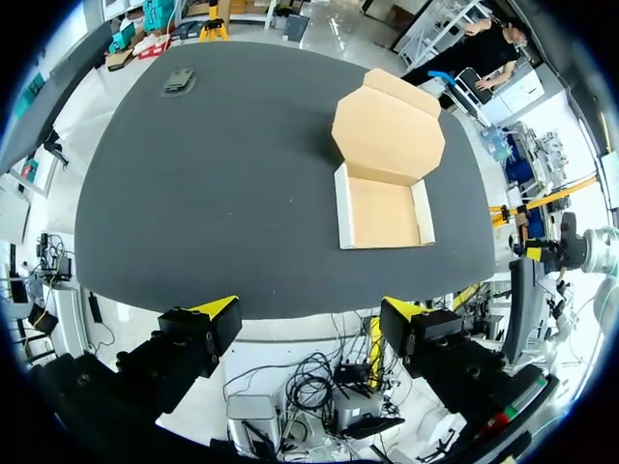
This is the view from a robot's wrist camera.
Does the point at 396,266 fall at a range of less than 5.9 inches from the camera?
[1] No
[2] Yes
[1]

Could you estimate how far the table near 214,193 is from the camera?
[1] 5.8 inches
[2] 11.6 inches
[2]

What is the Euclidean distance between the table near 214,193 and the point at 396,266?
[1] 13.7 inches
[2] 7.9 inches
[1]

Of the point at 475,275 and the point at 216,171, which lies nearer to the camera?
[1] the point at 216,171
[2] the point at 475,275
[1]

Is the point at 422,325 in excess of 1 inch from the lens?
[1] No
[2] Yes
[2]

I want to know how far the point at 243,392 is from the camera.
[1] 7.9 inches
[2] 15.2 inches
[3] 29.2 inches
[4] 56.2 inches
[3]

